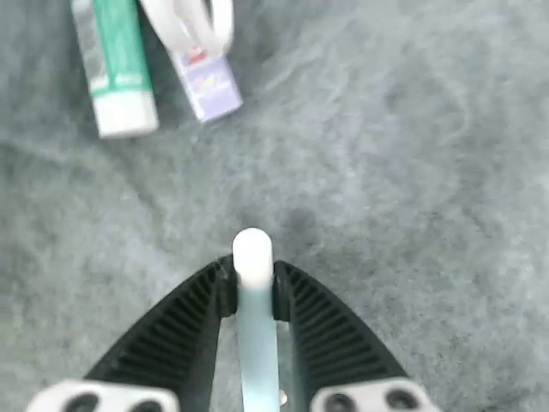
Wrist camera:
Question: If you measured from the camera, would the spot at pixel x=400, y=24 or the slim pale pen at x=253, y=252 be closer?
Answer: The slim pale pen at x=253, y=252.

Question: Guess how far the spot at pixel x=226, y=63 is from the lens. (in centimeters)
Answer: 13.9 cm.

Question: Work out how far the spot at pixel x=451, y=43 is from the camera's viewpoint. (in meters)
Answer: 0.164 m.

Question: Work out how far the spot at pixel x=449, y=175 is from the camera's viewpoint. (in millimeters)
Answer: 168 mm.

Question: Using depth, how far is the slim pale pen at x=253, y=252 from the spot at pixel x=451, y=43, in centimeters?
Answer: 12.4 cm.

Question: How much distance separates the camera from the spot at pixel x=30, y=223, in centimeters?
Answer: 14.6 cm.

